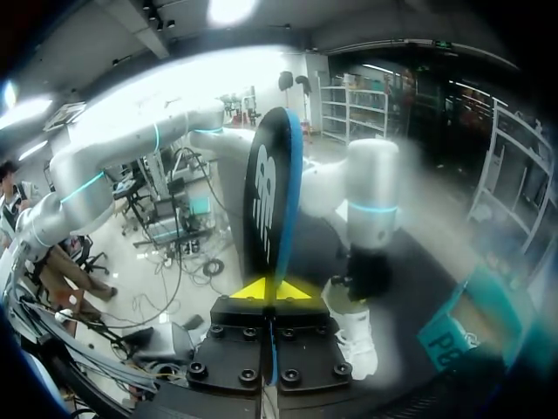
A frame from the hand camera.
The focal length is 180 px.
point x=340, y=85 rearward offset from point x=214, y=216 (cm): 162
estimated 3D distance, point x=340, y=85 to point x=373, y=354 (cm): 524
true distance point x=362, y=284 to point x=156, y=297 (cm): 169
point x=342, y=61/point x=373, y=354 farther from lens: point x=342, y=61
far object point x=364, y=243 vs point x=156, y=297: point x=156, y=297
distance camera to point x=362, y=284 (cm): 34
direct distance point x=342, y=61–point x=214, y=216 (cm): 521
